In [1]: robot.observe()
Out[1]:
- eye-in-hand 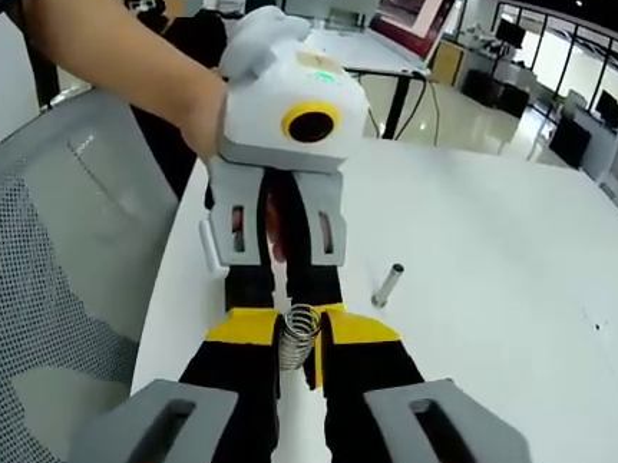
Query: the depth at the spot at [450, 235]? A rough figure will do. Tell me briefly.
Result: Roughly 40 centimeters from the viewpoint.
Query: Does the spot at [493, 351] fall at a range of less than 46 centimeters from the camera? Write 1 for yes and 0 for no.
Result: 1
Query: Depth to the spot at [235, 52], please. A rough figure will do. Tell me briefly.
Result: It's 13 centimeters away.
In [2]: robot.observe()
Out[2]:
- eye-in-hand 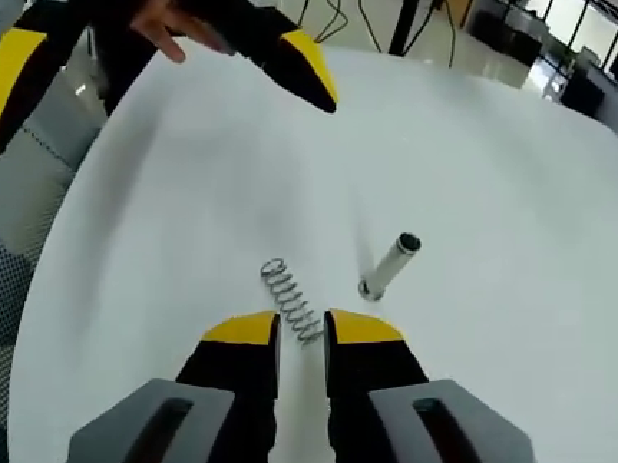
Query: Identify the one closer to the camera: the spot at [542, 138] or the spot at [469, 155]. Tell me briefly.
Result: That's the spot at [469, 155].
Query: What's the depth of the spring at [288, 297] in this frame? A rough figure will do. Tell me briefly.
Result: 17 centimeters from the camera.
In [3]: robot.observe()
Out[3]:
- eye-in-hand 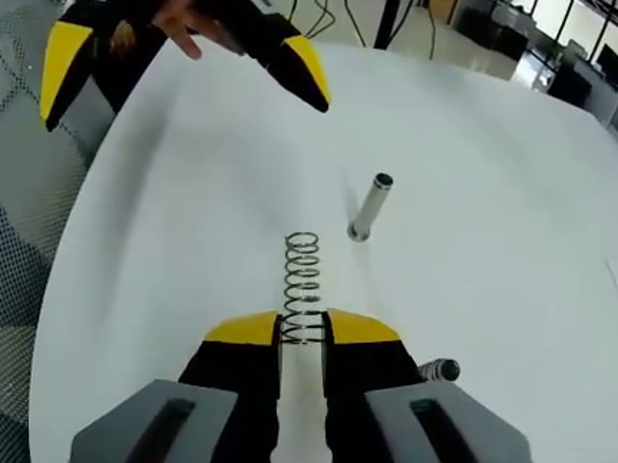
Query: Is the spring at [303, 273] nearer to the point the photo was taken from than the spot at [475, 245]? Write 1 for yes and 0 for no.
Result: 1
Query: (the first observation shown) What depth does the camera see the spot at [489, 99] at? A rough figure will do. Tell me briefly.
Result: I'd say 383 centimeters.
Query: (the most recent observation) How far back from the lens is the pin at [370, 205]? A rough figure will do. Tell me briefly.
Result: That's 19 centimeters.
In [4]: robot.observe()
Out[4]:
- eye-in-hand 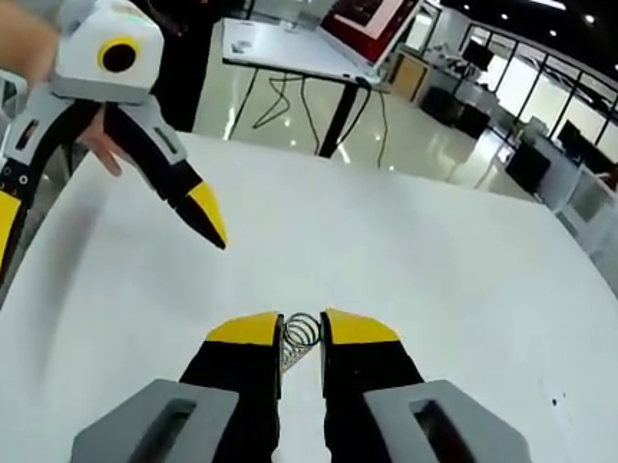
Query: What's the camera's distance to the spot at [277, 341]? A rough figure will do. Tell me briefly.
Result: 9 centimeters, roughly.
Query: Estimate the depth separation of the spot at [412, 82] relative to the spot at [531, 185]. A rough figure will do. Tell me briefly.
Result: The spot at [412, 82] sits 90 centimeters further back.
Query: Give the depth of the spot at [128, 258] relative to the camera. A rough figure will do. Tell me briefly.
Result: Maybe 25 centimeters.
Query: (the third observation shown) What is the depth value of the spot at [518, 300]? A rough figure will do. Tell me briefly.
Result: The depth is 21 centimeters.
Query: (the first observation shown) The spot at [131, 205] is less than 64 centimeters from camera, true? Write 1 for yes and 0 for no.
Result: 1
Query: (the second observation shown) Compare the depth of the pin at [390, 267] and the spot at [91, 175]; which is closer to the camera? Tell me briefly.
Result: Going with the pin at [390, 267].
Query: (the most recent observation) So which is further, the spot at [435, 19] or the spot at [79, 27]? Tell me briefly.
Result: It would be the spot at [435, 19].
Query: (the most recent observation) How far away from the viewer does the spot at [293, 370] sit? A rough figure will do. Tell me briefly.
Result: Maybe 23 centimeters.
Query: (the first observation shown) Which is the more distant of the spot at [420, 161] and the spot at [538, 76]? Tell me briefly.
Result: The spot at [538, 76], I'd say.
